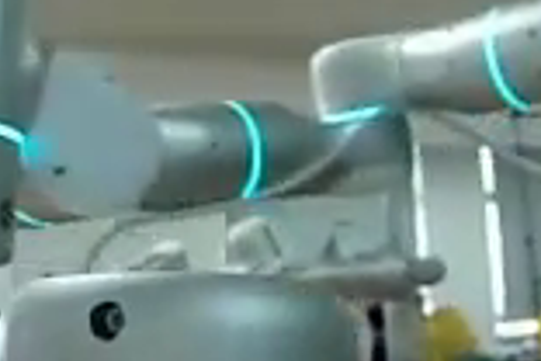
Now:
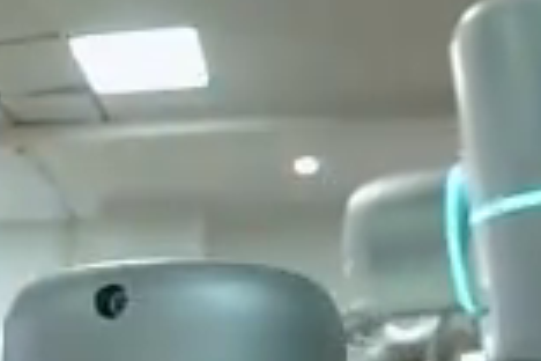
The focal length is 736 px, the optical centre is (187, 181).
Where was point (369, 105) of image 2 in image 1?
[192, 47]
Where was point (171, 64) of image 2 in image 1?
out of view
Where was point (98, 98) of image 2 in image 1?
out of view
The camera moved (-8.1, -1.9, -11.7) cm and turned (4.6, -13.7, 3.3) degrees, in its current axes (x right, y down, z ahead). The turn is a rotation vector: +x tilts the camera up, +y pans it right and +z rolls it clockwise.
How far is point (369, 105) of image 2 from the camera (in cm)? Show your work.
Same point in image 1: (192, 47)
Lens distortion: small
With the camera's turn undone = (192, 47) rotated by (-4.6, 13.7, -3.3) degrees = (364, 99)
Disparity in y = 99 - 105 = -6 px, too small to triangulate
Depth by eye: about 421.2 cm
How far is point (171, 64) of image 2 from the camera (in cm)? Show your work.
Same point in image 1: out of view, so can't triangulate
Depth by eye: about 362.7 cm
